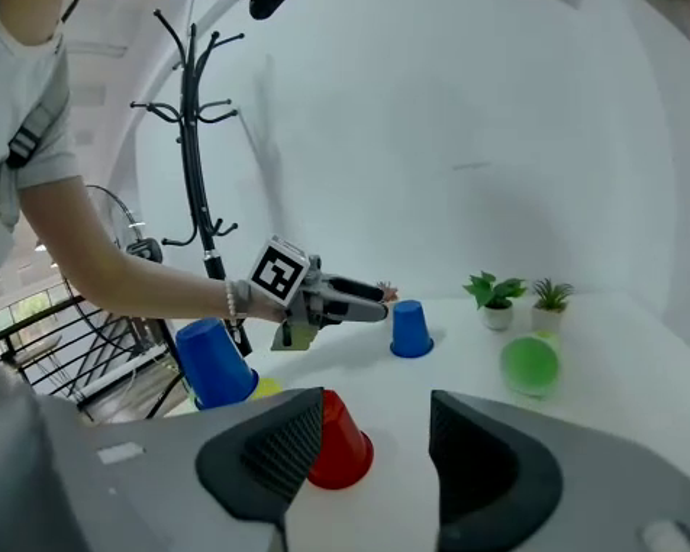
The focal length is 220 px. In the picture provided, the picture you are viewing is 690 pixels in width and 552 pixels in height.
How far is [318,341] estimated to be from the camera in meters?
0.44

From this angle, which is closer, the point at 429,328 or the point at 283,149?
the point at 429,328

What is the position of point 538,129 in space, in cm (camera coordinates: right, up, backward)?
(38.2, 30.9, -29.9)

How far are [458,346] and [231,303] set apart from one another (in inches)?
13.71

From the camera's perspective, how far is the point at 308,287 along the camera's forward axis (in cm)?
28.0

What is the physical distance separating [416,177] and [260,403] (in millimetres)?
510

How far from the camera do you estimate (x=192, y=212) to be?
0.53 m

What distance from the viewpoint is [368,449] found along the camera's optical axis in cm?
18.5

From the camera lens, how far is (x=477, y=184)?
0.40 m

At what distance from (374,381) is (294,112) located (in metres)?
0.71

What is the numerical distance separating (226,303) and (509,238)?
541 mm

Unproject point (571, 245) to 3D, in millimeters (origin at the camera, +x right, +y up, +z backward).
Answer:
(475, 71, -321)

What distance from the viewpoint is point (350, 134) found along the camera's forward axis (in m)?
0.51

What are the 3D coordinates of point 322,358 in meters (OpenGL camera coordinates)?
(-0.042, -0.147, -0.379)

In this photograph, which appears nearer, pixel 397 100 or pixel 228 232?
pixel 397 100

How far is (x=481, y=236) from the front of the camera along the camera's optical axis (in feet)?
1.38

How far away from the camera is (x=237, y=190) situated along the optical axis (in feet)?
2.47

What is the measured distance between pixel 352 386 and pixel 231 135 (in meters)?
0.90

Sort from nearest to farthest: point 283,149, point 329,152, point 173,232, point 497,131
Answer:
point 497,131 < point 329,152 < point 283,149 < point 173,232

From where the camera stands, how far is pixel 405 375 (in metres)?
0.28

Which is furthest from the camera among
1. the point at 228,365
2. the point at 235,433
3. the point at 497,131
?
the point at 497,131

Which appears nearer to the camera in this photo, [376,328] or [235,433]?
[235,433]

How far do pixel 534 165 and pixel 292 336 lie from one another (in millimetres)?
553
